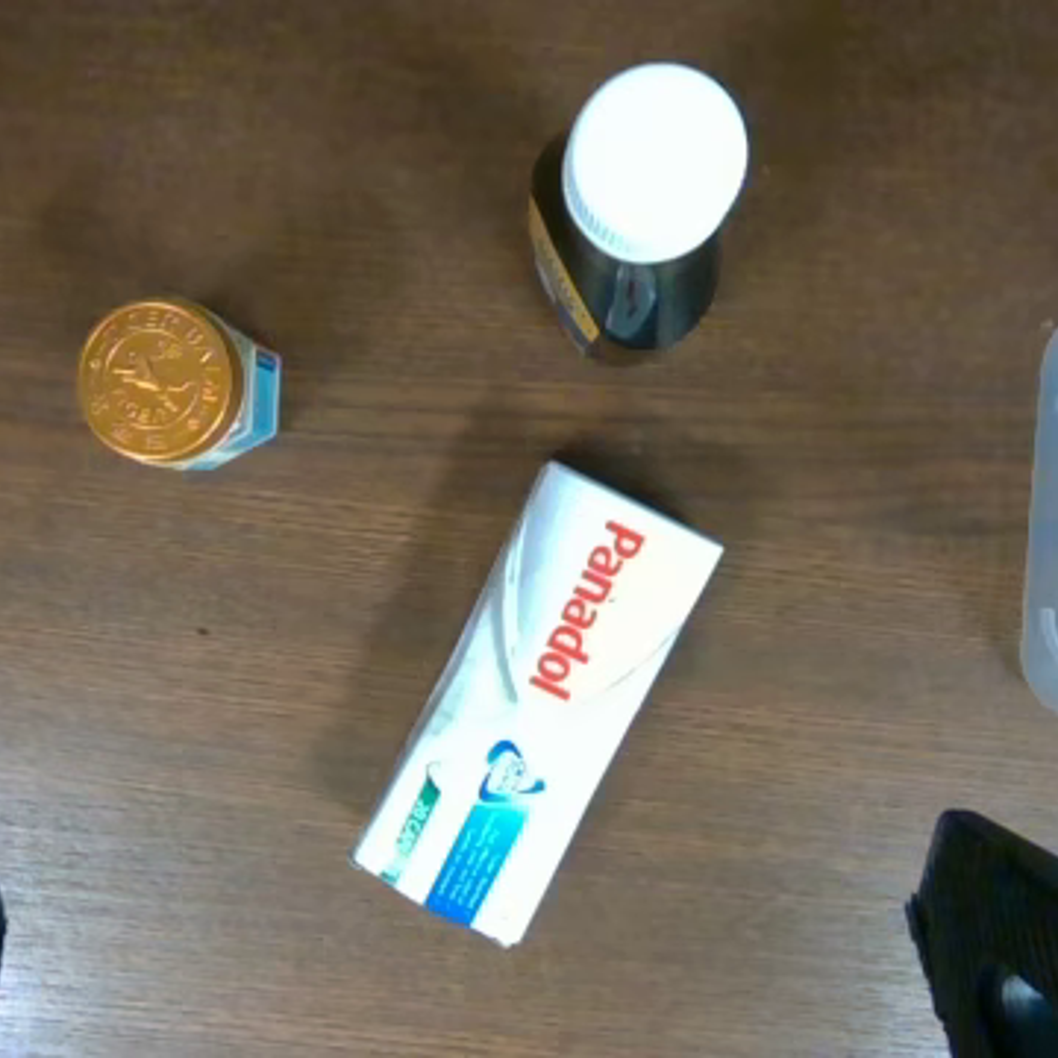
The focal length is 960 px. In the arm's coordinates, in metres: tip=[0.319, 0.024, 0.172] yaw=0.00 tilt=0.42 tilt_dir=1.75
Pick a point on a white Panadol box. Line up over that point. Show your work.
White Panadol box: pixel (548, 700)
Where the gripper would land: (508, 637)
Offset right in the image ~ 0.010 m
Offset up in the image ~ -0.017 m
Image right, in the arm's axes = (cos(yaw), sin(yaw)) = (cos(0.00), sin(0.00)) = (1.000, 0.000)
Image up, in the arm's axes = (-sin(yaw), cos(yaw)) = (0.000, 1.000)
Move = offset right * image right + offset up * image up = 0.010 * (1.000, 0.000) + (-0.017) * (0.000, 1.000) = (0.010, -0.017) m
Goal = tip + move = (0.319, 0.024) + (0.010, -0.017) = (0.329, 0.007) m
Length of the move = sqrt(0.010**2 + (-0.017)**2) = 0.01972 m
Lined up before moving (within 0.02 m)? 0.01972 < 0.02, so yes
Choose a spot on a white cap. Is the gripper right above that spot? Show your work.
White cap: pixel (639, 213)
Where the gripper would land: (508, 637)
Offset right in the image ~ 0.024 m
Offset up in the image ~ 0.086 m
Image right, in the arm's axes = (cos(yaw), sin(yaw)) = (cos(0.00), sin(0.00)) = (1.000, 0.000)
Image up, in the arm's axes = (-sin(yaw), cos(yaw)) = (0.000, 1.000)
Move = offset right * image right + offset up * image up = 0.024 * (1.000, 0.000) + 0.086 * (0.000, 1.000) = (0.024, 0.086) m
Goal = tip + move = (0.319, 0.024) + (0.024, 0.086) = (0.343, 0.110) m
Length of the move = sqrt(0.024**2 + 0.086**2) = 0.089 m
Lined up (within 0.02 m)? 0.089 >= 0.02, so no
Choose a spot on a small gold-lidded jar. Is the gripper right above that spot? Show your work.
Small gold-lidded jar: pixel (168, 386)
Where the gripper would land: (508, 637)
Offset right in the image ~ -0.081 m
Offset up in the image ~ 0.061 m
Image right, in the arm's axes = (cos(yaw), sin(yaw)) = (cos(0.00), sin(0.00)) = (1.000, 0.000)
Image up, in the arm's axes = (-sin(yaw), cos(yaw)) = (0.000, 1.000)
Move = offset right * image right + offset up * image up = -0.081 * (1.000, 0.000) + 0.061 * (0.000, 1.000) = (-0.081, 0.061) m
Goal = tip + move = (0.319, 0.024) + (-0.081, 0.061) = (0.238, 0.085) m
Length of the move = sqrt((-0.081)**2 + 0.061**2) = 0.101 m
Lined up (within 0.02 m)? 0.101 >= 0.02, so no
